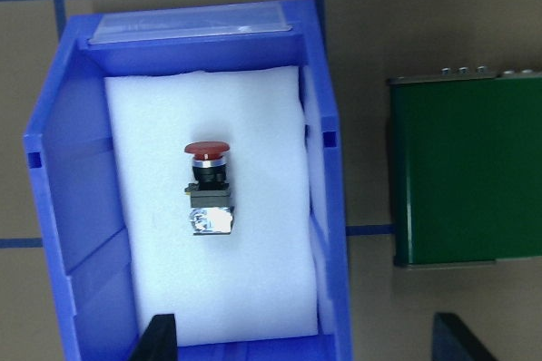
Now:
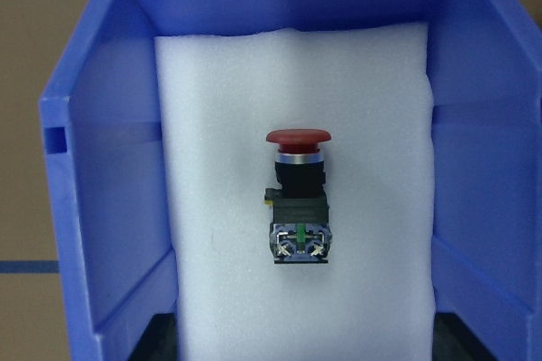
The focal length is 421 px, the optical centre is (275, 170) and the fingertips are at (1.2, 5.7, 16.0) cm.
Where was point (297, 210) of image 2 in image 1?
[207, 198]
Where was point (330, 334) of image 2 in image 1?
[242, 285]
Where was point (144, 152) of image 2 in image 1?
[100, 160]
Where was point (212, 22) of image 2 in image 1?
[145, 67]
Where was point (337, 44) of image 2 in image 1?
[235, 82]
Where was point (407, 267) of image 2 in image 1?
[293, 236]
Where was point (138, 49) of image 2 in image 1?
[91, 88]
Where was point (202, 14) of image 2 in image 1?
[137, 63]
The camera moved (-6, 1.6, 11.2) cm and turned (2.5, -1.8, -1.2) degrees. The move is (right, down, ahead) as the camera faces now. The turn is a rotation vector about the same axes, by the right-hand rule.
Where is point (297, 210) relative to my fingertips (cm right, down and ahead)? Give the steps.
In image 1: (207, 198)
Lens distortion: small
Without the rotation = (207, 198) rotated by (-2.5, 1.8, 1.2) degrees = (220, 215)
Parallax in x = 220 - 297 = -77 px
Pixels from centre = 220 - 275 = -55 px
Depth = (focal length * move right - pixels from centre * move ahead) / parallax = (421 * (-6) - (-55) * 11.2) / (-77) = (-2526 - (-616)) / (-77) = -1910 / (-77) = 24.8 cm
Right of the camera = (x - centre x) * depth / focal length = (297 - 275) * 24.8 / 421 = 1.3 cm
Down from the camera = (y - centre y) * depth / focal length = (210 - 170) * 24.8 / 421 = 2.4 cm
Offset = (right, down, depth) - fingertips = (1.3, 2.4, 24.8) - (1.2, 5.7, 16.0) = (0.1, -3.3, 8.8) cm
Would closing now pinch that exact spot? no
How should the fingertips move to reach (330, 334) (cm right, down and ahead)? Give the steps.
In image 1: (242, 285)
Lens distortion: small
Without the rotation = (242, 285) rotated by (-2.5, 1.8, 1.2) degrees = (252, 304)
Parallax in x = 252 - 330 = -78 px
Pixels from centre = 252 - 275 = -23 px
Depth = (focal length * move right - pixels from centre * move ahead) / parallax = (421 * (-6) - (-23) * 11.2) / (-78) = (-2526 - (-257.6)) / (-78) = -2268.4 / (-78) = 29.1 cm
Right of the camera = (x - centre x) * depth / focal length = (330 - 275) * 29.1 / 421 = 3.8 cm
Down from the camera = (y - centre y) * depth / focal length = (334 - 170) * 29.1 / 421 = 11.3 cm
Offset = (right, down, depth) - fingertips = (3.8, 11.3, 29.1) - (1.2, 5.7, 16.0) = (2.6, 5.6, 13.1) cm
Would closing now pinch that exact spot? no
